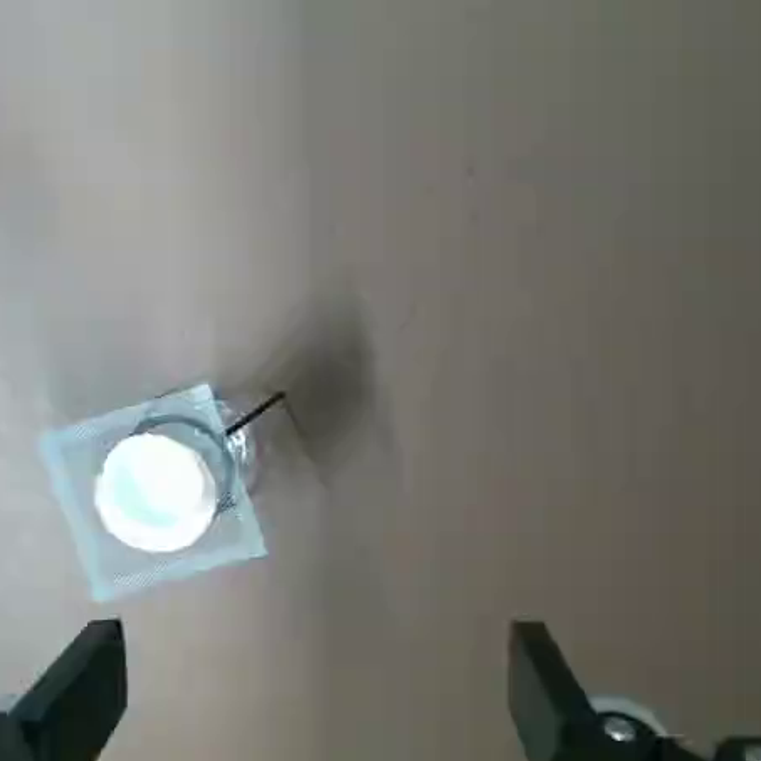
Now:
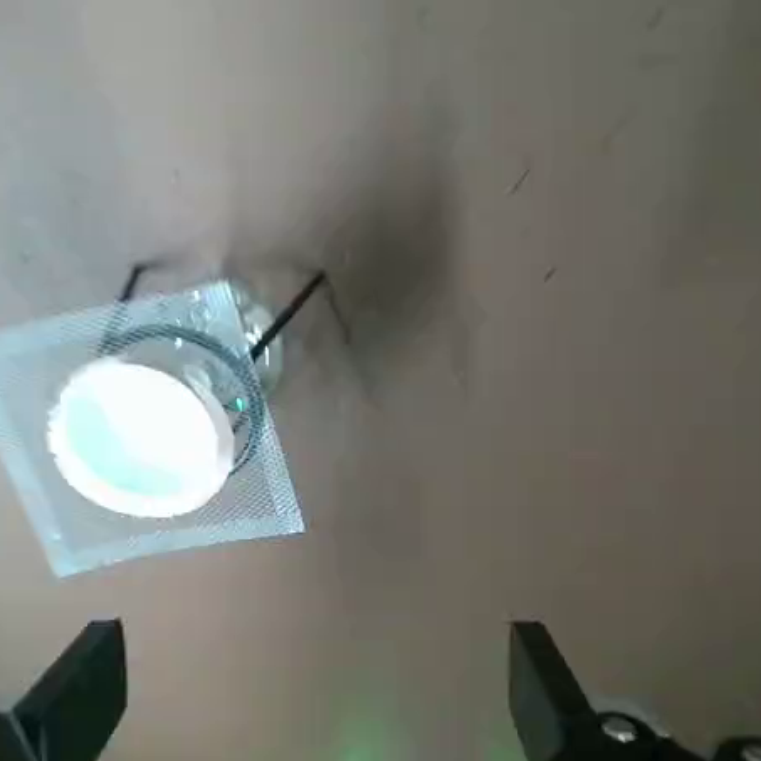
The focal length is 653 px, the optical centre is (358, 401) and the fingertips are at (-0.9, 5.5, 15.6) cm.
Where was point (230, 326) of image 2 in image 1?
[211, 411]
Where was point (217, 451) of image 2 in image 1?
[204, 496]
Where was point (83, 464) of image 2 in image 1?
[117, 513]
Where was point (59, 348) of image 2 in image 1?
[105, 433]
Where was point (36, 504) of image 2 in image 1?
[86, 547]
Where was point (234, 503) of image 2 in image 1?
[219, 535]
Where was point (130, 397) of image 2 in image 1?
[149, 461]
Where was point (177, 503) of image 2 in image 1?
[179, 538]
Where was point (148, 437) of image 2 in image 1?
[160, 487]
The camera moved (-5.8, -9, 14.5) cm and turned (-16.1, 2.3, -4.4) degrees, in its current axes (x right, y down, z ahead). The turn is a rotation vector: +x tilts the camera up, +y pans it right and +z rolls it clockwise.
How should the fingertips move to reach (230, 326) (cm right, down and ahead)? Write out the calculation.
In image 1: (211, 411)
Lens distortion: small
Corrected for the turn = (211, 411) rotated by (16.1, -2.3, 4.4) degrees = (184, 209)
Disparity in y = 209 − 326 = -117 px
Pixels from centre = 209 − 401 = -192 px
Depth = (focal length × move down − pixels from centre × move ahead) ÷ disparity = (653 × (-9) − (-192) × 14.5) ÷ (-117) = (-5877 − (-2784)) ÷ (-117) = -3093 ÷ (-117) = 26.4 cm
Right of the camera = (x − centre x) × depth ÷ focal length = (230 − 358) × 26.4 ÷ 653 = -5.2 cm
Down from the camera = (y − centre y) × depth ÷ focal length = (326 − 401) × 26.4 ÷ 653 = -3.0 cm
From the fingertips = (right, down, depth) − fingertips = (-5.2, -3.0, 26.4) − (-0.9, 5.5, 15.6) = (-4.3, -8.5, 10.8) cm
Between the fingers? no
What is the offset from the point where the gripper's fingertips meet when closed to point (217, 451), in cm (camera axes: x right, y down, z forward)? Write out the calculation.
In image 1: (204, 496)
Lens distortion: small
Corrected for the turn = (204, 496) rotated by (16.1, -2.3, 4.4) degrees = (176, 298)
Disparity in y = 298 − 451 = -153 px
Pixels from centre = 298 − 401 = -103 px
Depth = (focal length × move down − pixels from centre × move ahead) ÷ disparity = (653 × (-9) − (-103) × 14.5) ÷ (-153) = (-5877 − (-1493.5)) ÷ (-153) = -4383.5 ÷ (-153) = 28.7 cm
Right of the camera = (x − centre x) × depth ÷ focal length = (217 − 358) × 28.7 ÷ 653 = -6.2 cm
Down from the camera = (y − centre y) × depth ÷ focal length = (451 − 401) × 28.7 ÷ 653 = 2.2 cm
From the fingertips = (right, down, depth) − fingertips = (-6.2, 2.2, 28.7) − (-0.9, 5.5, 15.6) = (-5.3, -3.3, 13.1) cm
Between the fingers? no
